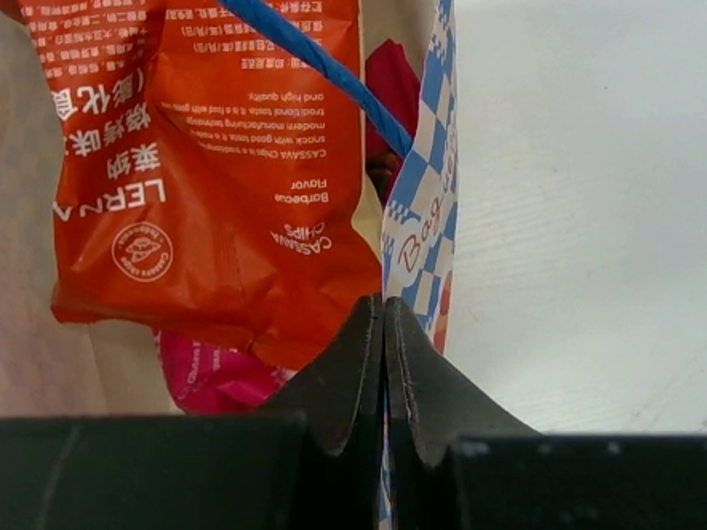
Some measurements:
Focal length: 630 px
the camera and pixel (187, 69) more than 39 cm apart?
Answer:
nope
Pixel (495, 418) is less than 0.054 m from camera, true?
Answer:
nope
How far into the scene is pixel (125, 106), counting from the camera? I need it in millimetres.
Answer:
The camera is 240 mm from pixel (125, 106).
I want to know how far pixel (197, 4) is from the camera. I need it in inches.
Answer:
Close to 7.9 in.
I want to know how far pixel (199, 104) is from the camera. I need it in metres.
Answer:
0.211 m, roughly.
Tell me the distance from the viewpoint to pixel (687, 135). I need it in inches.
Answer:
That's 15.9 in.
